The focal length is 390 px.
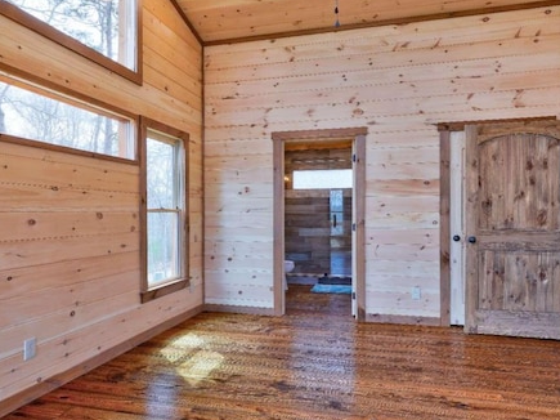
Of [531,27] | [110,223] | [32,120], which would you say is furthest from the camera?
[531,27]

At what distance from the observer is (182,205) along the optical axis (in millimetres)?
4118

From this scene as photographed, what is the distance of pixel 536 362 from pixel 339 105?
2926mm

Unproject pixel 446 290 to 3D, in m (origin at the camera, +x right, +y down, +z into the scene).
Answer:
(1.68, 0.82, 3.89)

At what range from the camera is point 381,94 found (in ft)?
13.3

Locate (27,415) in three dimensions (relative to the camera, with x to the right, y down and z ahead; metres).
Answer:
(-1.46, 1.19, 2.20)

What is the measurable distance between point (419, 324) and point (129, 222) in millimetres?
2989

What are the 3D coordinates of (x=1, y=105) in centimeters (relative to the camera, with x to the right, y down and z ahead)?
(-163, -61, 226)

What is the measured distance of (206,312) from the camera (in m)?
4.45

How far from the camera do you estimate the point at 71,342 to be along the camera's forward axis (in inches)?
105

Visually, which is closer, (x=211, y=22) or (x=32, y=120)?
(x=32, y=120)

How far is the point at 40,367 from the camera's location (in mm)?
2430

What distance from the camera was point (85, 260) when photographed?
2784 mm

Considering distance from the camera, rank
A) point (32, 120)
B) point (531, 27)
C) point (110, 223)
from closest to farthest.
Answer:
point (32, 120)
point (110, 223)
point (531, 27)

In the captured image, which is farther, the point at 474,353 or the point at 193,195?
the point at 193,195

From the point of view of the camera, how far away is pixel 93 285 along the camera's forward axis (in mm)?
2862

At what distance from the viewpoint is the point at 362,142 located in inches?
161

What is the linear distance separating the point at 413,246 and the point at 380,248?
334mm

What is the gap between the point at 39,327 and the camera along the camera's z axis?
2429 millimetres

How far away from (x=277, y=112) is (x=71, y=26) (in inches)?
84.2

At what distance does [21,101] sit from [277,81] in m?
2.60

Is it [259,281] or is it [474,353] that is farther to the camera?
[259,281]

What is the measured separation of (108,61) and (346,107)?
7.66 feet
